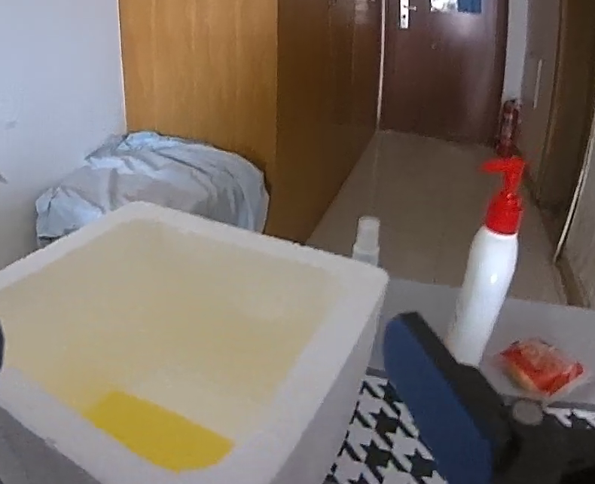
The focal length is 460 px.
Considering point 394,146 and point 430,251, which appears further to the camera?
point 394,146

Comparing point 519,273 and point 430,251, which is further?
point 430,251

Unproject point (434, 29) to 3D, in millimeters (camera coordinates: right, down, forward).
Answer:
(1175, -1617, 3310)

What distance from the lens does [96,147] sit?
1.446 metres

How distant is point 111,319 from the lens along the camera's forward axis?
0.910 ft

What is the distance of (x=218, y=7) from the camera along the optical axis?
1.277 meters

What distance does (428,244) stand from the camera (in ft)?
7.112

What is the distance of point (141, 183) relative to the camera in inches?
50.86

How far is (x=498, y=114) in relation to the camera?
3.464 meters

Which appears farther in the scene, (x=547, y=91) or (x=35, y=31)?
(x=547, y=91)

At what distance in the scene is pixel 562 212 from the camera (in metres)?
2.501

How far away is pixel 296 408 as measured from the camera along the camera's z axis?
162 millimetres

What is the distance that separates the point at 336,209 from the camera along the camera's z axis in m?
2.430

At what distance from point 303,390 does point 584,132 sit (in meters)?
2.771

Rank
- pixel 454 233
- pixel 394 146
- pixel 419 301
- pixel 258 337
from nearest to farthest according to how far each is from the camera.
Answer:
1. pixel 258 337
2. pixel 419 301
3. pixel 454 233
4. pixel 394 146

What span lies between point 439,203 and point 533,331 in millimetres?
2226

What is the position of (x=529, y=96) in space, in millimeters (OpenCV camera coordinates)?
(1753, -967, 2957)

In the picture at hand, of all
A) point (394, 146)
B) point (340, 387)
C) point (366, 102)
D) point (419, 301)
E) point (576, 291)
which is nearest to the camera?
point (340, 387)

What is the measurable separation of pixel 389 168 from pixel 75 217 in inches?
88.92

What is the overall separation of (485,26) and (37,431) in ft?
12.641

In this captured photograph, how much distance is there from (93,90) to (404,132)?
293.0cm

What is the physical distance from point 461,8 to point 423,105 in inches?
33.99

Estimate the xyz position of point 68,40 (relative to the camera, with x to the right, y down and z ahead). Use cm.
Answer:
(-68.3, -61.4, 118.7)
